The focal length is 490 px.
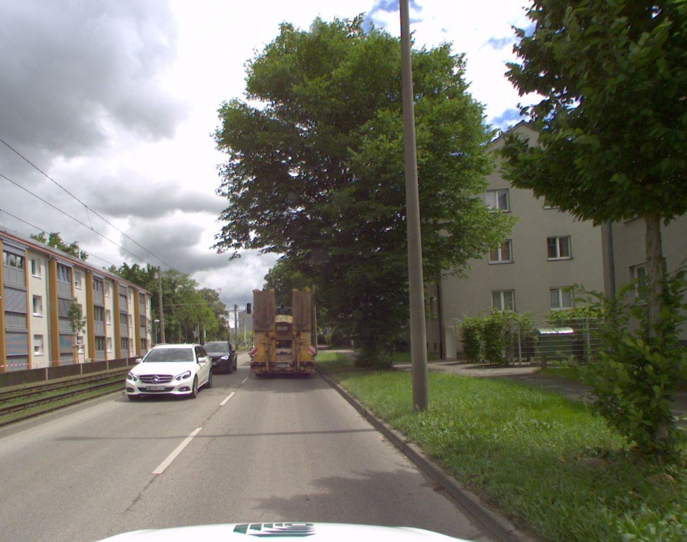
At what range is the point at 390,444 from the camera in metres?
6.90

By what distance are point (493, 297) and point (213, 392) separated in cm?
1749

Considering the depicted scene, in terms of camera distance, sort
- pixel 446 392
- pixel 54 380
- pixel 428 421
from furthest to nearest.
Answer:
pixel 54 380 → pixel 446 392 → pixel 428 421

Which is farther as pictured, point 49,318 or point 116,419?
point 49,318

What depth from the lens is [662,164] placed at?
4.34 metres

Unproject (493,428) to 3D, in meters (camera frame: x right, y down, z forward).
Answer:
(1.82, 1.96, 6.27)

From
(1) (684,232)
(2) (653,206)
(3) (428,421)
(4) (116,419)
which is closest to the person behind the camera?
(2) (653,206)

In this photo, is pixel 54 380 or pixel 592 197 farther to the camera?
pixel 54 380

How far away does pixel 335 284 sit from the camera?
2065 cm

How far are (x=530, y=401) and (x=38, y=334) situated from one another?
106ft

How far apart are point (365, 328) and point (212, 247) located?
8631mm

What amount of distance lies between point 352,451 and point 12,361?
92.3ft

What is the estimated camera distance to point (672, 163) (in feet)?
14.3

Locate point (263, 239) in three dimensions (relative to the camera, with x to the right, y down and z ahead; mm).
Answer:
(-3323, -1196, 19722)

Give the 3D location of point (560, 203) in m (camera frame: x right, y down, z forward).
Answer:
(2.10, -0.62, 5.44)

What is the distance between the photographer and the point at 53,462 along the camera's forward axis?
558 cm

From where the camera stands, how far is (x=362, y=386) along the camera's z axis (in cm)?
1269

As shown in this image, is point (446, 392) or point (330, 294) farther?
point (330, 294)

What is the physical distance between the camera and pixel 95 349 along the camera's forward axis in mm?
38490

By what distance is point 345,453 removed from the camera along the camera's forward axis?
638cm

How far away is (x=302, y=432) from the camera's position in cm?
780

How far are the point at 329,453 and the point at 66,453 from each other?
3686 millimetres

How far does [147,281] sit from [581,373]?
2502 inches
